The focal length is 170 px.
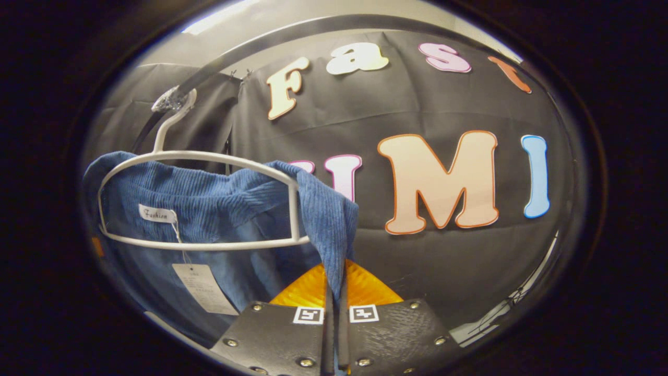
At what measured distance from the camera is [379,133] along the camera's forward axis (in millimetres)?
452

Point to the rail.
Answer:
[261,47]

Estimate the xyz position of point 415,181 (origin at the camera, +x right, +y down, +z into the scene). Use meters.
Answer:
(0.212, -0.032, 0.402)

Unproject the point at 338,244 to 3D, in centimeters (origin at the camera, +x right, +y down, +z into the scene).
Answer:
(0.3, 4.4, 11.7)

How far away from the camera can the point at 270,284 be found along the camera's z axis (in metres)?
0.144

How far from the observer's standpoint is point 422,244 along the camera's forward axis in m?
0.393

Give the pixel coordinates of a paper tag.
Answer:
[204,290]

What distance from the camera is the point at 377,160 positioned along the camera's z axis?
0.460m

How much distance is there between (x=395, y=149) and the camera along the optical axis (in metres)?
0.420

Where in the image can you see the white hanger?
(209, 243)

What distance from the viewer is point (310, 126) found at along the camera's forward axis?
57.1 cm

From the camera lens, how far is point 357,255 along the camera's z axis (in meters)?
0.459

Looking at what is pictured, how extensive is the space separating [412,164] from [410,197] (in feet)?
0.325

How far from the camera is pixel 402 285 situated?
0.395 m

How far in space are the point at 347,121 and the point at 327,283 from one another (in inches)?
20.65

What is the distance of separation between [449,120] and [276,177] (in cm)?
48.3

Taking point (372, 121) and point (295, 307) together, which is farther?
point (372, 121)

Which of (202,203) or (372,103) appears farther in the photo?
(372,103)

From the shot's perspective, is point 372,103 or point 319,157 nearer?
point 372,103

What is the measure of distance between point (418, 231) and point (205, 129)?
96.9cm
